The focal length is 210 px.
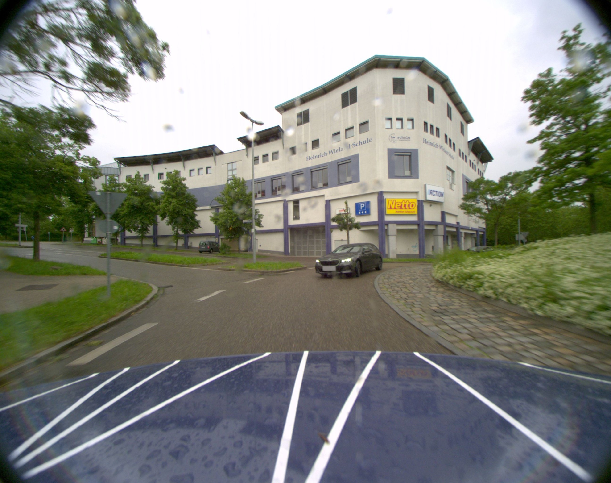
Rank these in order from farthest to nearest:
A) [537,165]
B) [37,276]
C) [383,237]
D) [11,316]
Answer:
[383,237] → [37,276] → [537,165] → [11,316]

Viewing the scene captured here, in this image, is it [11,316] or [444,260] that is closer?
[11,316]

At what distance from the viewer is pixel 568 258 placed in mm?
5340

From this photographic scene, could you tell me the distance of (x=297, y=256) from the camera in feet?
96.3

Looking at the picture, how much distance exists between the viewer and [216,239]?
38535 mm

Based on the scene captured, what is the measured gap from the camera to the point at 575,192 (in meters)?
8.12

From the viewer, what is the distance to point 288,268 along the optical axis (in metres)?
13.6

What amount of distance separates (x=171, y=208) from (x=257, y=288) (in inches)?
1135

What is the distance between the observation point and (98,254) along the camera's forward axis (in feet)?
72.8

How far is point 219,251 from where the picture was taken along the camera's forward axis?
3306 cm

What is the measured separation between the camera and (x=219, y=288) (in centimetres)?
850

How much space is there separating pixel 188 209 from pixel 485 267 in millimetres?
36261

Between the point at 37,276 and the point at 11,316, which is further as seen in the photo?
the point at 37,276

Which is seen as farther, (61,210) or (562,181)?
(61,210)

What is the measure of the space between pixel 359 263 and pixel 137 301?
789 centimetres

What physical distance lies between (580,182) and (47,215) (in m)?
26.7

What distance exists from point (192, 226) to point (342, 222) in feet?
81.0

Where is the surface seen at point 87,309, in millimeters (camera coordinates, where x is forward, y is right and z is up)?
(5233, -5338, -1595)

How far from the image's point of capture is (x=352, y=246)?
1108 cm

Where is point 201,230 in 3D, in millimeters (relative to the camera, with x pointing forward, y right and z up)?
(39922, -19511, 2554)

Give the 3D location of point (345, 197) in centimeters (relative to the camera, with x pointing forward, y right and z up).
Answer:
(2781, 500, 604)

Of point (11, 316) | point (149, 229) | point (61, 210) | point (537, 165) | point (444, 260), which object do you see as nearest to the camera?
point (11, 316)

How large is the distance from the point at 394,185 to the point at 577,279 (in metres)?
23.2
